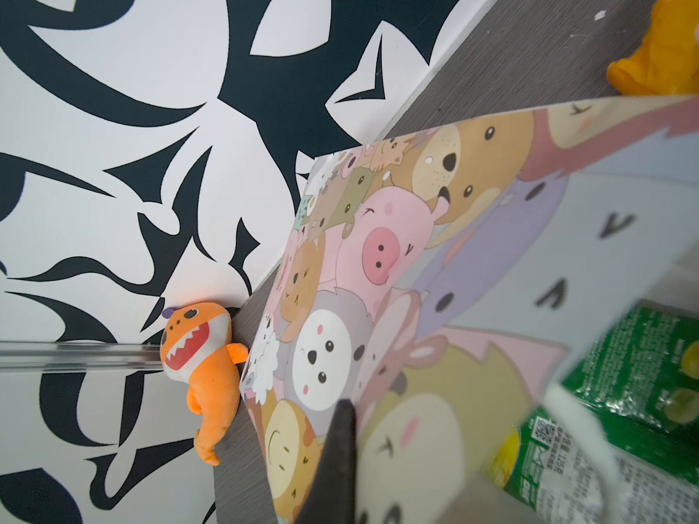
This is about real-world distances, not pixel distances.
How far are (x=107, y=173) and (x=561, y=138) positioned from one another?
0.427 m

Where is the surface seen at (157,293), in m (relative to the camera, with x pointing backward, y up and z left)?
(-0.494, -0.048, 0.318)

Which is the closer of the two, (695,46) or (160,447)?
(695,46)

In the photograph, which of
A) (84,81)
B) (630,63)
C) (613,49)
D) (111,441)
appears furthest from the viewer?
(111,441)

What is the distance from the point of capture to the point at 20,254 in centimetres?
36.8

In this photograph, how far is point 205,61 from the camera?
0.290 meters

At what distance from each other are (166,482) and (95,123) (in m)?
0.522

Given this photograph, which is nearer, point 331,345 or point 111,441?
point 331,345

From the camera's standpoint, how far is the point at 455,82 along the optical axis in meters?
0.314

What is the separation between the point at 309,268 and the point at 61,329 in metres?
0.519

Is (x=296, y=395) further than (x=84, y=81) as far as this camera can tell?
No

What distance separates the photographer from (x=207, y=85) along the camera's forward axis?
1.006 ft

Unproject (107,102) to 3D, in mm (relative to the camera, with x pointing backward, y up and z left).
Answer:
(-288, 148, 240)

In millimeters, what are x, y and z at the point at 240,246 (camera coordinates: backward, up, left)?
(-479, 24, 177)

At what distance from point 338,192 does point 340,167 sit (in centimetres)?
2.0

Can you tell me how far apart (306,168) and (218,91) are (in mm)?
139

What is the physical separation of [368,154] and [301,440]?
6.28 inches

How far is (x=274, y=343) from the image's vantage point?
0.682 feet

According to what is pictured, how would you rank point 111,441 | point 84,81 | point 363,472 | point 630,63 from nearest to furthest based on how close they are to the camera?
point 363,472 → point 630,63 → point 84,81 → point 111,441

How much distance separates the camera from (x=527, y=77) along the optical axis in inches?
10.27

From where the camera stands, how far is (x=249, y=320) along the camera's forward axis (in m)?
0.510

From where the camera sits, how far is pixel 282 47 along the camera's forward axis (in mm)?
303

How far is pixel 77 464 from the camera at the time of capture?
0.454m
